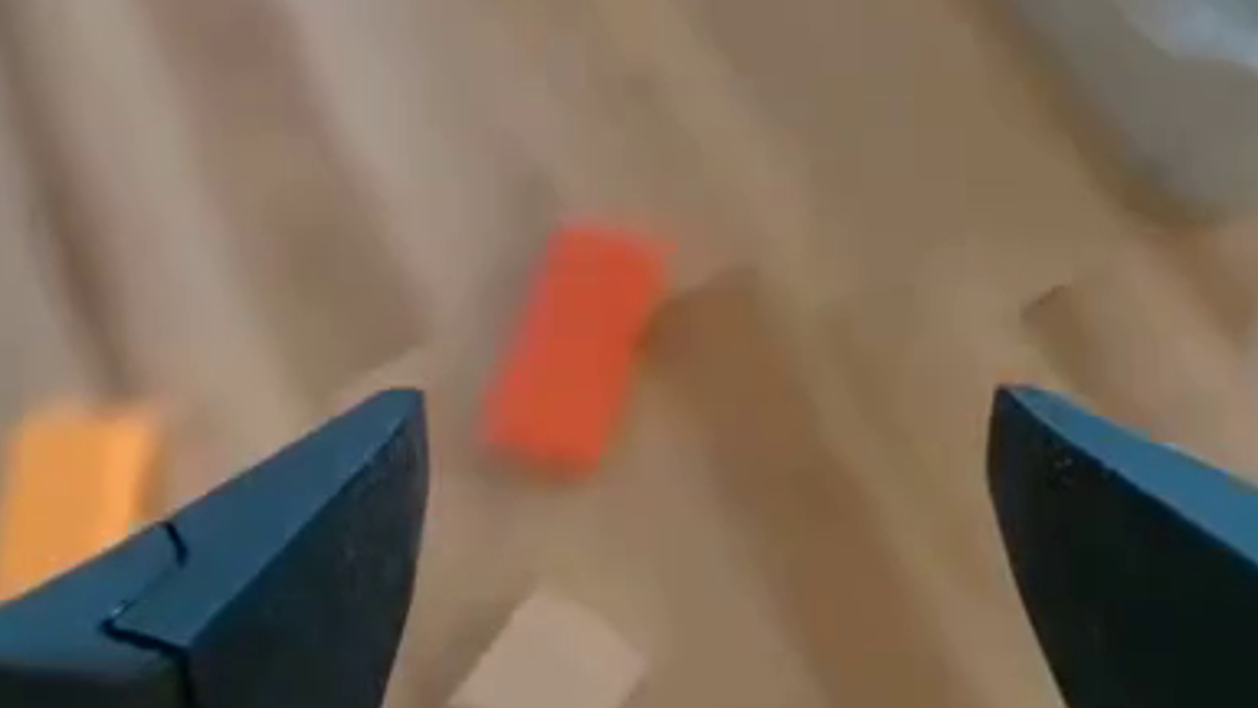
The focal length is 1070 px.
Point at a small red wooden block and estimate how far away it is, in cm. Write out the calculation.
Position in the image: (558, 394)
Opposite edges: (534, 463), (618, 232)
Size in pixels = sqrt((618 - 534)^2 + (463 - 232)^2) = 246 px
Real size ≈ 6.2 cm
Depth = focal length * real size / size in pixels = 1070 * 6.2 / 246 = 27.0 cm
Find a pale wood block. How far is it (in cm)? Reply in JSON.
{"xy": [552, 683], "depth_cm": 25.1}
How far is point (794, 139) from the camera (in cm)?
30.1
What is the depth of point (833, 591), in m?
0.257
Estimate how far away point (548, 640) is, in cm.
25.4
